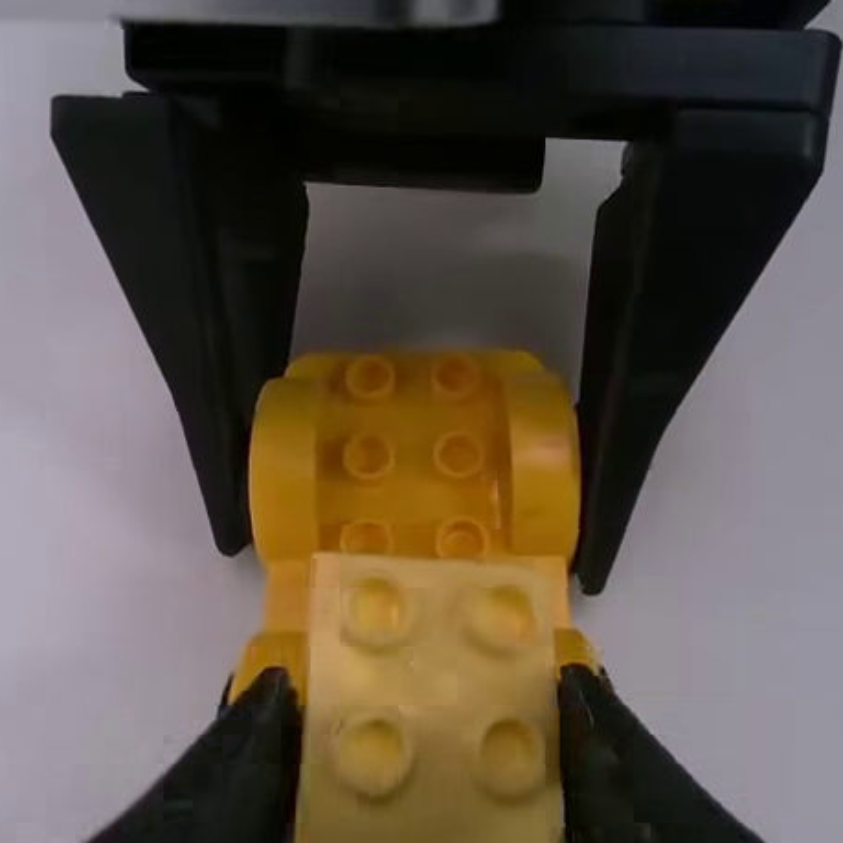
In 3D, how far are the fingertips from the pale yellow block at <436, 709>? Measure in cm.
About 0.8 centimetres.
